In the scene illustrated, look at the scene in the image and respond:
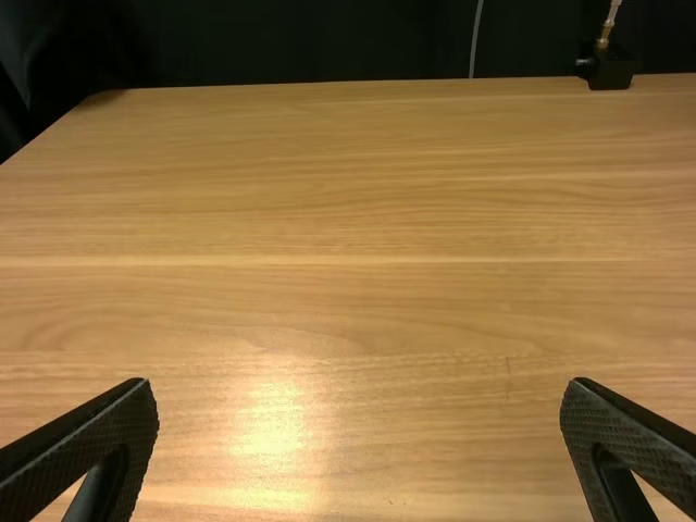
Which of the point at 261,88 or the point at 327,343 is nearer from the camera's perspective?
the point at 327,343

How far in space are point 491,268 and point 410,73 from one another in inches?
15.33

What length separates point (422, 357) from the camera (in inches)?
9.81

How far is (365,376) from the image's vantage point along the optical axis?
0.242m

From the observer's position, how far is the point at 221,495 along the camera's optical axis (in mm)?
198

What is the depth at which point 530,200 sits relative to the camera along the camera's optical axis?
1.170 ft

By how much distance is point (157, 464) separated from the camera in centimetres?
21.0

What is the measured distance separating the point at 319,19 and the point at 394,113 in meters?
0.185

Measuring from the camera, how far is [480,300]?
279 mm

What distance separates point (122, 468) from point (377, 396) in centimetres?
17.6

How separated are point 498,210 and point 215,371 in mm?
248

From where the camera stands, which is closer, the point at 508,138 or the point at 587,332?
the point at 587,332

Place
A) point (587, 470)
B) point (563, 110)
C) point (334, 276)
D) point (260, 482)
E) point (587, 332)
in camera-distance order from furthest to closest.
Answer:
point (563, 110)
point (334, 276)
point (587, 332)
point (260, 482)
point (587, 470)

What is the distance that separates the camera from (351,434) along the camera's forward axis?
0.713ft

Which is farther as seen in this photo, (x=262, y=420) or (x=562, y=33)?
(x=562, y=33)

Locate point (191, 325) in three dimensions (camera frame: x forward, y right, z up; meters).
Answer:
(0.276, -0.104, -0.043)

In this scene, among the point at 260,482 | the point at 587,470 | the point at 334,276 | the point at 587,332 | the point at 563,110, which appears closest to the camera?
the point at 587,470

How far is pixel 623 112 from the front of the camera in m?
0.467

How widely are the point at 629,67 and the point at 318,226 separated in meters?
0.434

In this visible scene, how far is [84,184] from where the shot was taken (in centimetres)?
41.4

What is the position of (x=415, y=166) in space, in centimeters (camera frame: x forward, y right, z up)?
(40.5, 6.1, 8.8)

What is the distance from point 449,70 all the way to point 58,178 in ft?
1.607

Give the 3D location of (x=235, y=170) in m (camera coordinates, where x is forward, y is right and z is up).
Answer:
(0.419, -0.114, 0.088)
